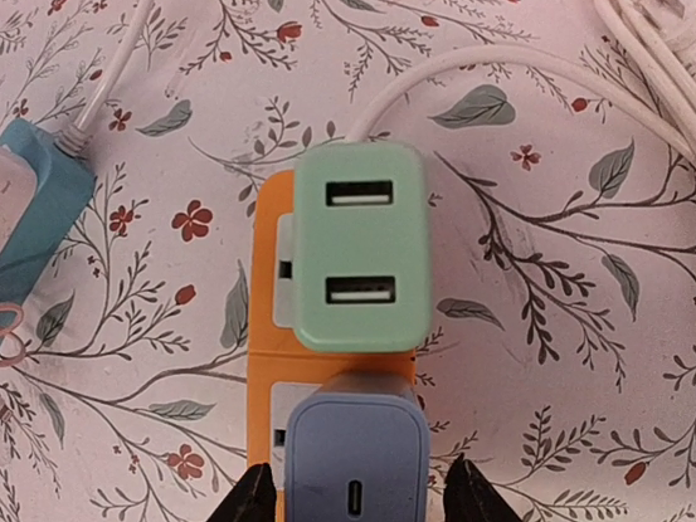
Input: Find the distance between the spot at (x=249, y=172) and the camera. A rough figure will do.
Output: 16 centimetres
Input: what depth is the green adapter at (x=361, y=244) at
A rough figure will do.
Output: 8 centimetres
Input: How far from the camera would you say the orange strip at (x=266, y=385) is? A rough figure will do.
Output: 12 centimetres
Input: Which is closer to where the photo was taken from, the spot at (x=73, y=350) or the lavender plug at (x=355, y=473)?
Output: the lavender plug at (x=355, y=473)
